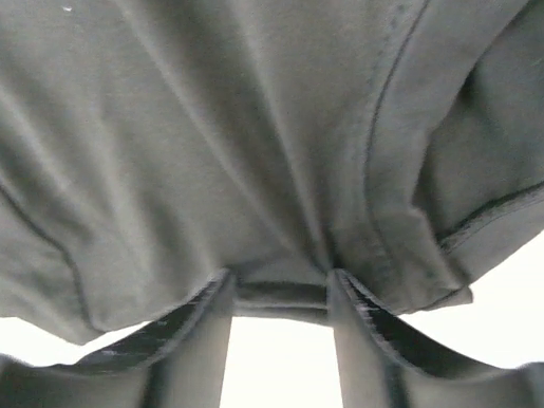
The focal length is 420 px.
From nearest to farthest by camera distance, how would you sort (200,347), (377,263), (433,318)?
(200,347)
(377,263)
(433,318)

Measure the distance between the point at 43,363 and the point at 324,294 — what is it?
161 mm

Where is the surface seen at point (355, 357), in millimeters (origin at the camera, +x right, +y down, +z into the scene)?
(19, 35, 91)

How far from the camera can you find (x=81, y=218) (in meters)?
0.15

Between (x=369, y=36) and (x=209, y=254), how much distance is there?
8.8cm

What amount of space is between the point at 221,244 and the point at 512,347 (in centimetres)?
12.4

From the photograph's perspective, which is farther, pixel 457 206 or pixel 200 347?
pixel 457 206

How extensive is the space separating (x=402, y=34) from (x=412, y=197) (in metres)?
0.05

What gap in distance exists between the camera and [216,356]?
0.11 metres

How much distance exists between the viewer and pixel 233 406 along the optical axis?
217mm

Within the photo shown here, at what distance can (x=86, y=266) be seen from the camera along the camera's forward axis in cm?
16.0

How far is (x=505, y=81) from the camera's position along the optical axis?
101 millimetres

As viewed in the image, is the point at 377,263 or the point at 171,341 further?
the point at 377,263

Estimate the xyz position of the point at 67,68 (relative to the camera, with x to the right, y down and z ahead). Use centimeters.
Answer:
(-5.6, -3.7, 11.6)

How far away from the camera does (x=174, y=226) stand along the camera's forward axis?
0.14 m

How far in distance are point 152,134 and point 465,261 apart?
0.344 ft

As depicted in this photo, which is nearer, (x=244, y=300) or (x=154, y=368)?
(x=154, y=368)

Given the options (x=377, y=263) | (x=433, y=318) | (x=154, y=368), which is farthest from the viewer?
(x=433, y=318)

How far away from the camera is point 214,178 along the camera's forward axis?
13.0 cm

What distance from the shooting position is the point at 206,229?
0.14 meters

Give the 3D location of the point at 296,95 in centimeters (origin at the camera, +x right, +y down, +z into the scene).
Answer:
(0.6, -2.8, 11.0)

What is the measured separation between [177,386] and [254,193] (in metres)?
0.07

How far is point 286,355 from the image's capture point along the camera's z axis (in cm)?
18.3
